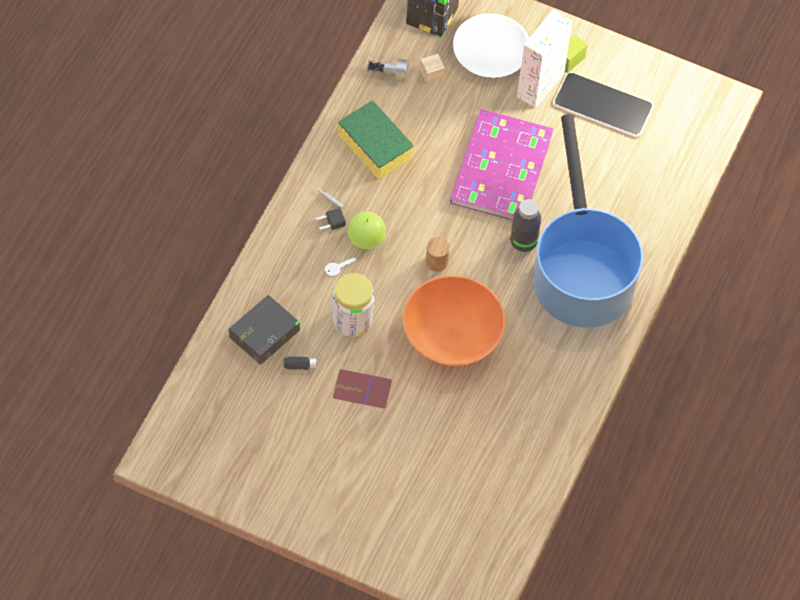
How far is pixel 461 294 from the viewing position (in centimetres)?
470.3

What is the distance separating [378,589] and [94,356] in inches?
48.80

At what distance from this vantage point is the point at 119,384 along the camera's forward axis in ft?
18.043

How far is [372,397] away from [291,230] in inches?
13.15

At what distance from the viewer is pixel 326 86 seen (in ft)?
19.201

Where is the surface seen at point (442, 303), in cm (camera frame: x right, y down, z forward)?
(6.8, 0.6, 470.5)

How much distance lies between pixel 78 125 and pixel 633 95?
1.340 m

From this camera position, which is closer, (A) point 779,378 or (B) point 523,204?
(B) point 523,204

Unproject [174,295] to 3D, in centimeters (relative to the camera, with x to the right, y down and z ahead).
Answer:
(-43.2, -0.9, 560.0)

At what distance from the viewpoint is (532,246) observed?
4.766 meters

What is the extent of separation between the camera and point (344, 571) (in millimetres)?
4478

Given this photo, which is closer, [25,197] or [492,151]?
[492,151]

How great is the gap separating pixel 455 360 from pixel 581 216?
1.038ft

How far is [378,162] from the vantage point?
4.802 metres

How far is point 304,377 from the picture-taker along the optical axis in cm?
464.2

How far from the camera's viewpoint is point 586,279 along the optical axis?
4748 millimetres

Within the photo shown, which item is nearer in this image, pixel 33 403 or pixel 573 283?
pixel 573 283
